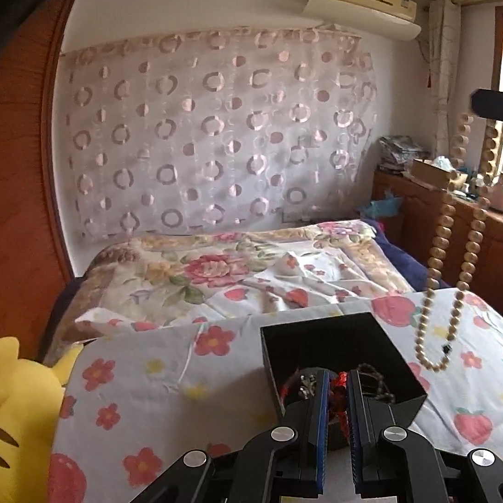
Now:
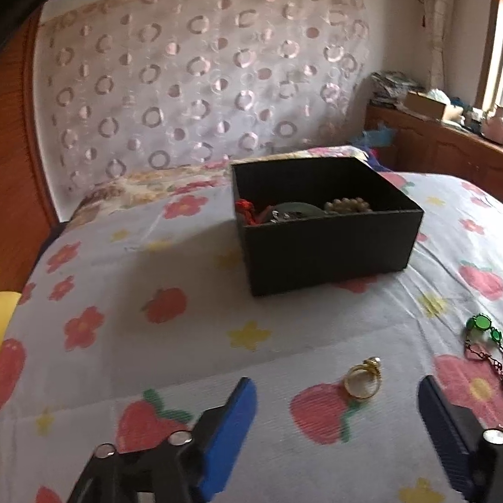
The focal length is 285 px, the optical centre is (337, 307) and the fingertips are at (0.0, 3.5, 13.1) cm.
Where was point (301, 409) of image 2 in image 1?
out of view
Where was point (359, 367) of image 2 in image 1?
out of view
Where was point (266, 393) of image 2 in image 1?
out of view
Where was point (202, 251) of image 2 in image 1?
[238, 407]
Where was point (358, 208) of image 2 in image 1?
[374, 379]
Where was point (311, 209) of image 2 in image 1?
[333, 377]
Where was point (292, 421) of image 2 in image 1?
out of view
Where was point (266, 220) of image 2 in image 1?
[295, 387]
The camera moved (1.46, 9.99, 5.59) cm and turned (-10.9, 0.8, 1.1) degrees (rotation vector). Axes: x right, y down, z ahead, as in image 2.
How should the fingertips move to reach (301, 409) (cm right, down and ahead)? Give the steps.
In image 1: out of view, so can't triangulate
Depth: about 14.1 cm
Right of the camera: about -1.9 cm
Down from the camera: about 5.3 cm
Offset = (right, down, depth) - fingertips = (-1.9, 5.3, 14.1) - (0.0, 3.5, 13.1) = (-1.9, 1.8, 1.0) cm
Is that point where the fingertips would close? no
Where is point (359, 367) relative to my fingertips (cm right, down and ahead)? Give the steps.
In image 1: out of view, so can't triangulate
Depth: about 15.8 cm
Right of the camera = (x - centre x) * depth / focal length = (359 - 337) * 15.8 / 285 = 1.2 cm
Down from the camera = (y - centre y) * depth / focal length = (367 - 307) * 15.8 / 285 = 3.3 cm
Offset = (right, down, depth) - fingertips = (1.2, 3.3, 15.8) - (0.0, 3.5, 13.1) = (1.2, -0.2, 2.7) cm
Is that point where the fingertips would close? no
